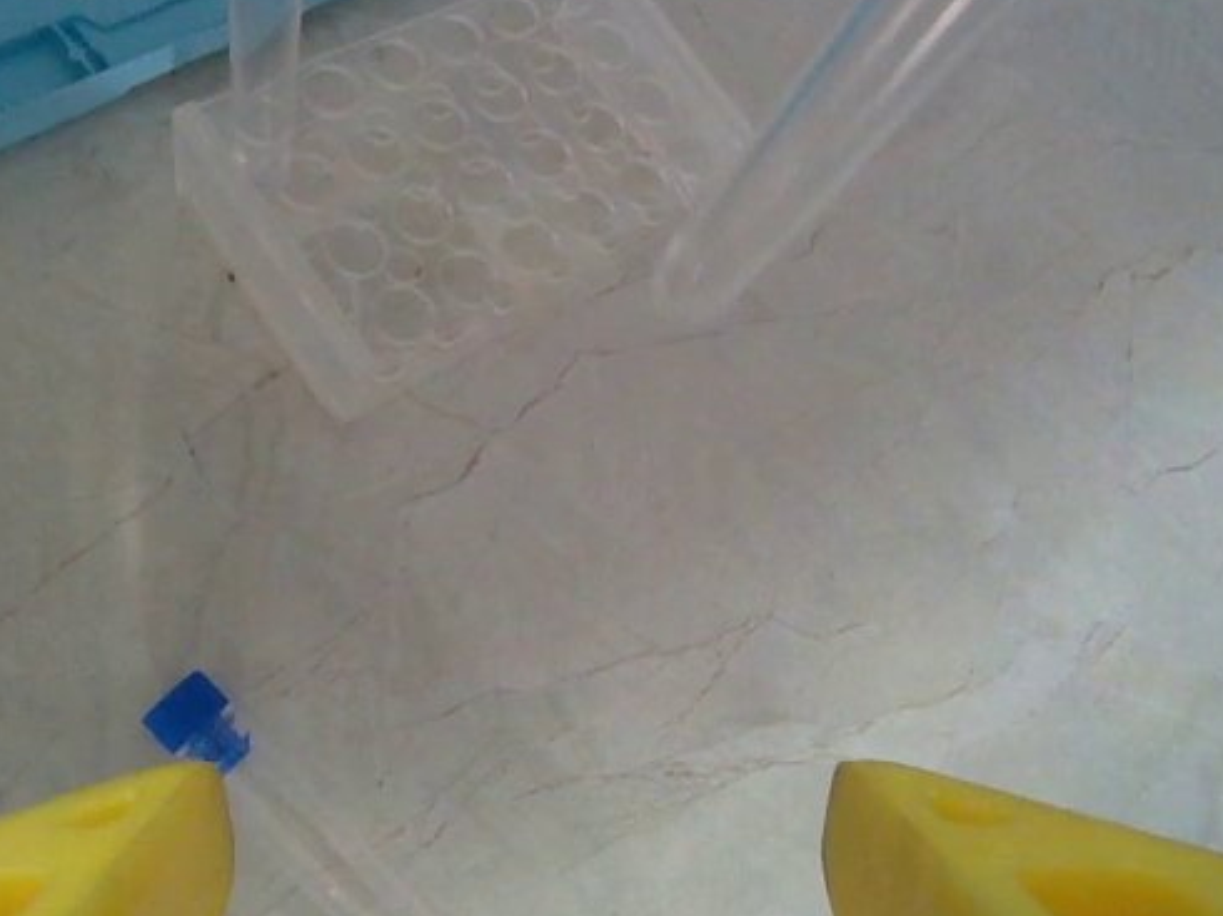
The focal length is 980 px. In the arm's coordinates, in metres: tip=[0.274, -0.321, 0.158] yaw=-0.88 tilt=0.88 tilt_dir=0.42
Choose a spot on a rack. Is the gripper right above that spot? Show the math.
Rack: pixel (460, 168)
Going straight down, the gripper lands at: (329, 828)
Error right in the image: about 0.022 m
Error up in the image: about 0.171 m
Image right, in the arm's axes = (cos(yaw), sin(yaw)) = (cos(-0.88), sin(-0.88)) = (0.637, -0.771)
Image up, in the arm's axes = (-sin(yaw), cos(yaw)) = (0.771, 0.637)
Move = error right * image right + error up * image up = 0.022 * (0.637, -0.771) + 0.171 * (0.771, 0.637) = (0.146, 0.092) m
Target = tip + move = (0.274, -0.321) + (0.146, 0.092) = (0.420, -0.229) m
Distance to move = sqrt(0.146^2 + 0.092^2) = 0.173 m
Lined up (within 0.02 m)? 0.173 >= 0.02, so no
